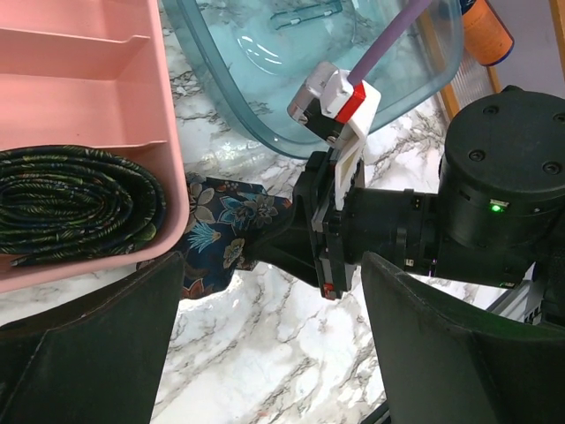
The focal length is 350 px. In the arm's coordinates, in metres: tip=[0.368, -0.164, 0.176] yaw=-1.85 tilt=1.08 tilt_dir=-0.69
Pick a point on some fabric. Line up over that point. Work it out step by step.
Fabric: at (75, 202)
Going straight down, the gripper lands at: (194, 253)
Gap right in the picture ≈ -0.063 m
Gap up in the picture ≈ 0.030 m
Picture right, in the arm's axes = (cos(yaw), sin(yaw)) = (cos(-1.85), sin(-1.85)) = (-0.276, -0.961)
Picture up, in the arm's axes = (-sin(yaw), cos(yaw)) = (0.961, -0.276)
Move = gap right × picture right + gap up × picture up = -0.063 × (-0.276, -0.961) + 0.030 × (0.961, -0.276) = (0.046, 0.052) m
New position = tip + move = (0.368, -0.164) + (0.046, 0.052) = (0.414, -0.112) m
Length of the move = √(0.046² + 0.052²) = 0.069 m
Lined up already (within 0.02 m)? 0.069 ≥ 0.02, so no
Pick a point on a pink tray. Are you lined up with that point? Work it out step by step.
Pink tray: at (85, 75)
Going straight down, the gripper lands at: (194, 253)
Gap right in the picture ≈ -0.057 m
Gap up in the picture ≈ 0.122 m
Picture right, in the arm's axes = (cos(yaw), sin(yaw)) = (cos(-1.85), sin(-1.85)) = (-0.276, -0.961)
Picture up, in the arm's axes = (-sin(yaw), cos(yaw)) = (0.961, -0.276)
Move = gap right × picture right + gap up × picture up = -0.057 × (-0.276, -0.961) + 0.122 × (0.961, -0.276) = (0.133, 0.021) m
New position = tip + move = (0.368, -0.164) + (0.133, 0.021) = (0.501, -0.143) m
Length of the move = √(0.133² + 0.021²) = 0.135 m
Lined up (within 0.02 m)? 0.135 ≥ 0.02, so no
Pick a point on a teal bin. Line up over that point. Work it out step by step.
Teal bin: at (252, 50)
Going straight down, the gripper lands at: (194, 253)
Gap right in the picture ≈ 0.082 m
Gap up in the picture ≈ 0.189 m
Picture right, in the arm's axes = (cos(yaw), sin(yaw)) = (cos(-1.85), sin(-1.85)) = (-0.276, -0.961)
Picture up, in the arm's axes = (-sin(yaw), cos(yaw)) = (0.961, -0.276)
Move = gap right × picture right + gap up × picture up = 0.082 × (-0.276, -0.961) + 0.189 × (0.961, -0.276) = (0.159, -0.131) m
New position = tip + move = (0.368, -0.164) + (0.159, -0.131) = (0.527, -0.295) m
Length of the move = √(0.159² + (-0.131)²) = 0.206 m
Lined up already (within 0.02 m)? 0.206 ≥ 0.02, so no
